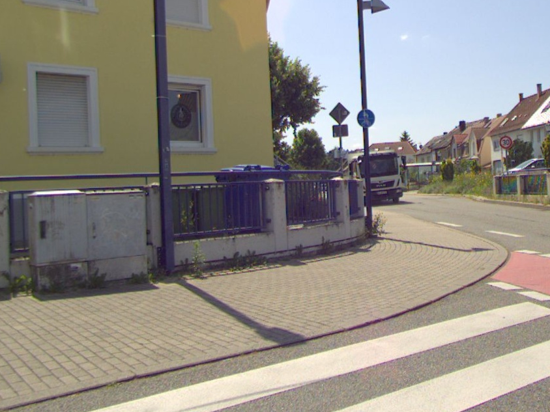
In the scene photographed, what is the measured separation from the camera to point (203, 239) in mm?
9819

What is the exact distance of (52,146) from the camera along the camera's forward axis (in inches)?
556

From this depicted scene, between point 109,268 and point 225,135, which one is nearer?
point 109,268

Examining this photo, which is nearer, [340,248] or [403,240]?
[340,248]

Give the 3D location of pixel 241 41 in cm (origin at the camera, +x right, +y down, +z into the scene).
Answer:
(-88, -424, 1712)

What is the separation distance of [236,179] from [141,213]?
1.73 meters

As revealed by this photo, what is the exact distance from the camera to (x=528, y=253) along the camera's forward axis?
10.2 m

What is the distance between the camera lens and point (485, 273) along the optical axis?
28.1 feet

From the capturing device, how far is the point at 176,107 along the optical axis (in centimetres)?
1631

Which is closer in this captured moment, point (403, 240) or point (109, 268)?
point (109, 268)

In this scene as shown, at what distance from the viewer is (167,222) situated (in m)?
9.27

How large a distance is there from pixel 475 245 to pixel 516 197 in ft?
48.4

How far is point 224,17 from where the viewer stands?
1686 centimetres

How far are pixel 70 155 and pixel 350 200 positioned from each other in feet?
20.1

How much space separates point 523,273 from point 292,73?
133 feet

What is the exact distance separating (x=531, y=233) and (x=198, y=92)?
8.76 meters

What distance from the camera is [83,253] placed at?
27.7 ft

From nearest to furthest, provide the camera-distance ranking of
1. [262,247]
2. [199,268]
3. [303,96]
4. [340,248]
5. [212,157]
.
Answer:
[199,268]
[262,247]
[340,248]
[212,157]
[303,96]

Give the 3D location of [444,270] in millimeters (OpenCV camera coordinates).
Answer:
(2300, 838, 8528)

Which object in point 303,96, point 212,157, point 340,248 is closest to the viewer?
point 340,248

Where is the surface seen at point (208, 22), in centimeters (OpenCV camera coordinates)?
(-166, -455, 1648)

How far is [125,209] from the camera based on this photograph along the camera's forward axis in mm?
8739

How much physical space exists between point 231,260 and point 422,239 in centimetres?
441
